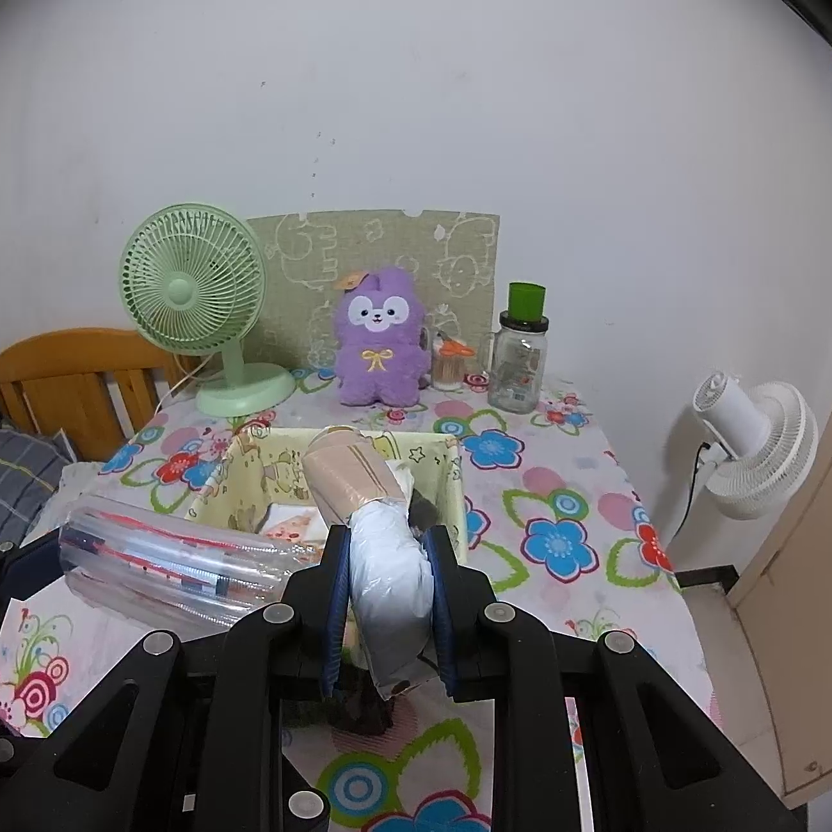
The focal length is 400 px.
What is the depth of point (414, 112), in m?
0.459
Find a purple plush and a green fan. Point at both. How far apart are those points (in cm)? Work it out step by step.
Purple plush: pixel (377, 322), depth ≈ 56.1 cm
Green fan: pixel (192, 270), depth ≈ 41.3 cm
Gap in the image plane ≈ 22.9 cm
Depth gap = 56.1 - 41.3 = 14.8 cm
Straight-line distance = √(gap in the image plane² + depth gap²) = √(22.9² + 14.8²) = 27.3 cm
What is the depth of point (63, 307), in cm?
66.6
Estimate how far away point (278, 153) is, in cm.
50.9
